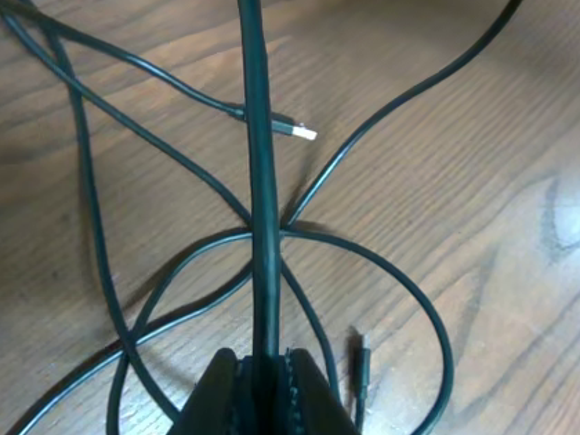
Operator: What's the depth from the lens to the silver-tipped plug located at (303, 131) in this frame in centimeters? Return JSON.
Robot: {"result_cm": 25.5}
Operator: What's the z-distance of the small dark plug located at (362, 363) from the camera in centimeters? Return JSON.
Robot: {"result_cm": 23.7}
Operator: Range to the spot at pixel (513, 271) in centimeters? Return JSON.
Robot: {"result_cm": 29.1}
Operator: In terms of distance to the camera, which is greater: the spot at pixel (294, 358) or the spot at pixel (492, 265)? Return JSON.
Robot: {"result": "spot at pixel (492, 265)"}
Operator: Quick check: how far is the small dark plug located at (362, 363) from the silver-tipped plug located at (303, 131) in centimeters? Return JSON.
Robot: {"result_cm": 13.0}
